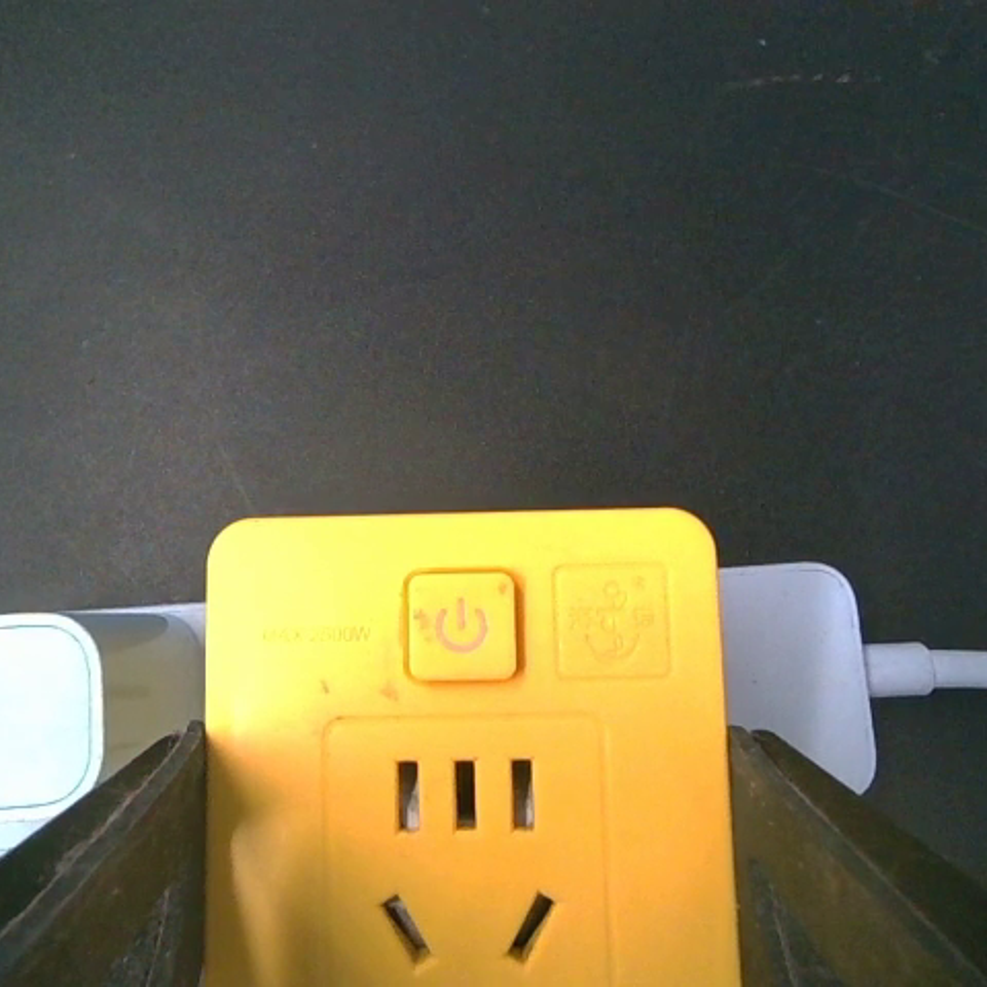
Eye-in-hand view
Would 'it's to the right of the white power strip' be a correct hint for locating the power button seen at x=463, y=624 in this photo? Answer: no
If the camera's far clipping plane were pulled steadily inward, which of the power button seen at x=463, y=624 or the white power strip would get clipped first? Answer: the white power strip
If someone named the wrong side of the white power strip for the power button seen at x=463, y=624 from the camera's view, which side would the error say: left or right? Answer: right
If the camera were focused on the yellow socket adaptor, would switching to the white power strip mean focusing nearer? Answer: no
